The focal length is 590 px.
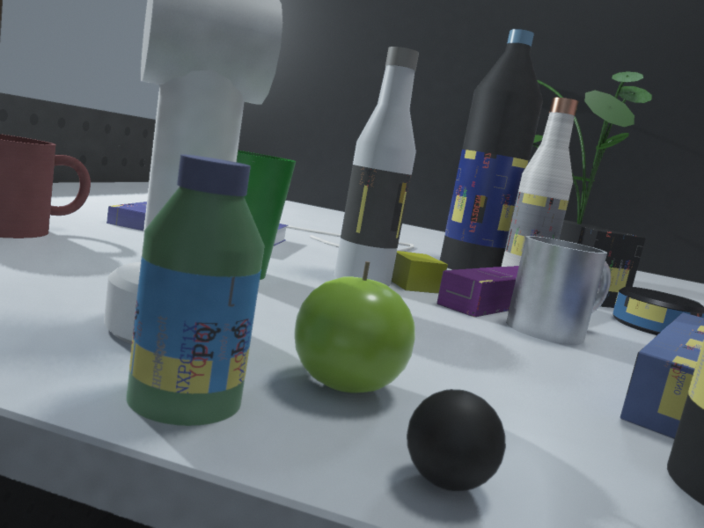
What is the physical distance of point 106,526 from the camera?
125.0 centimetres

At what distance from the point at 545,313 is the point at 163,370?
13.69 inches

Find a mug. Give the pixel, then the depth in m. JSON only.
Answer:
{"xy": [33, 187], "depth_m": 0.529}

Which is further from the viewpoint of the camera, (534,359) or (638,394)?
(534,359)

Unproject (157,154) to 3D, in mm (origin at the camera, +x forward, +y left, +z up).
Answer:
(329, 109, 61)

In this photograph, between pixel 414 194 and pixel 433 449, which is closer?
pixel 433 449

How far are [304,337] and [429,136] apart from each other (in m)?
0.963

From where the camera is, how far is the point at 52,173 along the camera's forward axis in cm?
55.3

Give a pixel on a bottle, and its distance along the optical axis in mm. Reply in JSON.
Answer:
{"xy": [380, 177], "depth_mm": 565}

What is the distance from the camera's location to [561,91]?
1.127 meters

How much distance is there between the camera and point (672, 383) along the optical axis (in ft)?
1.090

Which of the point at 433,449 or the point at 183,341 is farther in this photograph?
the point at 183,341

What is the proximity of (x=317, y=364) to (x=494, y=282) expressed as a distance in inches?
11.45

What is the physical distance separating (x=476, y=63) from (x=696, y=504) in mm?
1030

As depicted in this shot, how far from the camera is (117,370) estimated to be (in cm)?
29.5

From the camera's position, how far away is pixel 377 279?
23.10 inches

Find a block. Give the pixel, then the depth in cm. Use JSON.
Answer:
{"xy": [418, 272], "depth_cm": 59.6}

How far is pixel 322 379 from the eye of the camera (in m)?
0.304

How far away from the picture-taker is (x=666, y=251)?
44.14 inches

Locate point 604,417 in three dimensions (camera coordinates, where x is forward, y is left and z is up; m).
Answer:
(0.348, -0.149, -0.091)
